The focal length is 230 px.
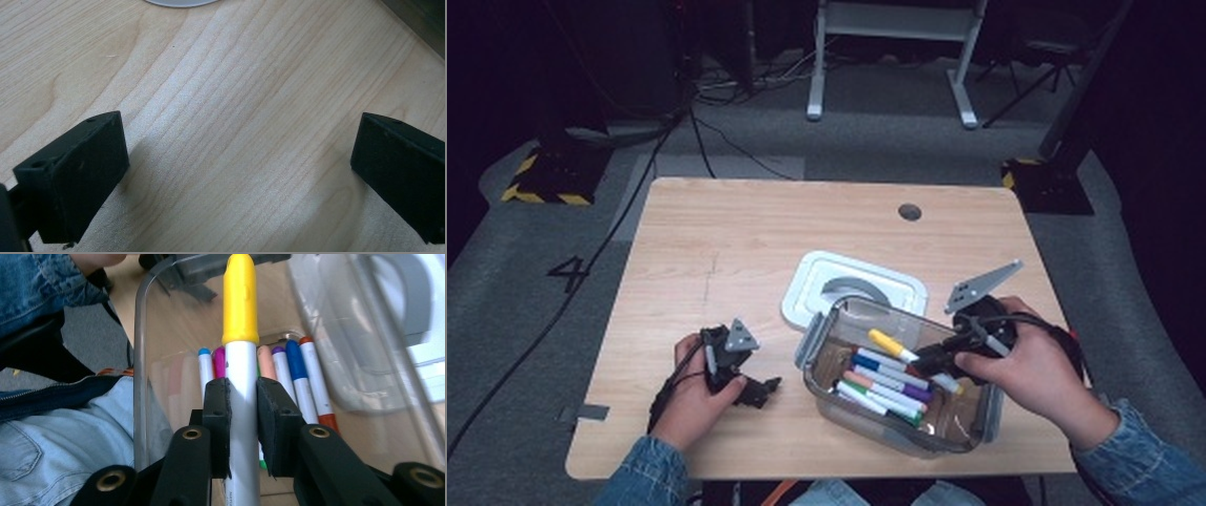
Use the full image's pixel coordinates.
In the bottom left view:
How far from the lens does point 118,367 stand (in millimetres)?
1113

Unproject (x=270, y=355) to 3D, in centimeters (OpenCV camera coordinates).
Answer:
(5.3, -2.7, 25.3)

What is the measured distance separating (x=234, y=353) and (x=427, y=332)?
0.242m

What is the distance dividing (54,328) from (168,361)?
0.202 metres

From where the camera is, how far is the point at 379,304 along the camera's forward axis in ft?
0.437

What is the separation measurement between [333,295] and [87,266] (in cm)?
31.5

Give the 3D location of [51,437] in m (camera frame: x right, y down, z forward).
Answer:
(-0.206, 0.069, 0.273)

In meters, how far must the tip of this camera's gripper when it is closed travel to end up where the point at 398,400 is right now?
0.087

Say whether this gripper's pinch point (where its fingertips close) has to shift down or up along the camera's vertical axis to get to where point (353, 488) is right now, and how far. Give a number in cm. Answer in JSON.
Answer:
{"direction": "down", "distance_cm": 1.7}

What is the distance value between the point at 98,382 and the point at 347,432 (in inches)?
15.52

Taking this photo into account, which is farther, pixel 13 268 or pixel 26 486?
pixel 13 268

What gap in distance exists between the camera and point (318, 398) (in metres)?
0.230

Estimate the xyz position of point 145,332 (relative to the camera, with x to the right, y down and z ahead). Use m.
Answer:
(-0.058, -0.036, 0.172)

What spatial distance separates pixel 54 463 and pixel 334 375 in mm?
318

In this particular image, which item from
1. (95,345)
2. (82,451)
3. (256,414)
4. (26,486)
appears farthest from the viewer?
(95,345)

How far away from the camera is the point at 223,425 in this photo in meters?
0.073

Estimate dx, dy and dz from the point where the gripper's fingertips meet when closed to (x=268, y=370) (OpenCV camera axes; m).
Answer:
(0.041, -0.017, 0.135)

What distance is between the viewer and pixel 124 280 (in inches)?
14.54

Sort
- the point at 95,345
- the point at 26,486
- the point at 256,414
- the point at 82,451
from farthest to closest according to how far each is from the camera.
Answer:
1. the point at 95,345
2. the point at 82,451
3. the point at 26,486
4. the point at 256,414

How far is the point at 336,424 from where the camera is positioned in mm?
221

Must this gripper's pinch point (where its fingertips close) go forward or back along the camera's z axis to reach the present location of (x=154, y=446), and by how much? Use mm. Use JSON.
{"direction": "forward", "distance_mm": 35}

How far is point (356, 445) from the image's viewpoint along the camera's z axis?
22.6 cm

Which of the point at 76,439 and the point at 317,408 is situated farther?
the point at 76,439

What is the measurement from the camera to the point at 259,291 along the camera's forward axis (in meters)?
0.306

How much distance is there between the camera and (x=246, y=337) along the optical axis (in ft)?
0.336

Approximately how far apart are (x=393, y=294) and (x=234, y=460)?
0.249 m

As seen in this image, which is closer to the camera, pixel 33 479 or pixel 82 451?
pixel 33 479
